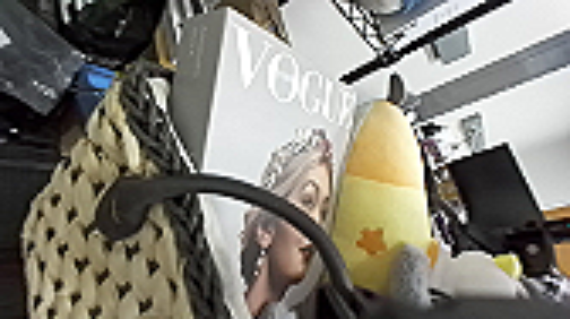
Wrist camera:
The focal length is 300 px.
[request] Next: the point at (181, 229) or the point at (212, 232), which is closer to the camera? Format: JSON
[reply] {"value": "point at (181, 229)"}
[request] Which has more distance from the camera: the point at (558, 181) or the point at (171, 181)? Format: JSON
[reply] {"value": "point at (558, 181)"}
[request] How far does the point at (171, 181) sit from the point at (558, 181) (centimeters)? Format: JSON
[reply] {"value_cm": 398.9}
[request] Could you tell me how far apart the point at (181, 229) and the point at (212, 232) really are (centimeters)? Format: JSON
[reply] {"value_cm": 2.6}
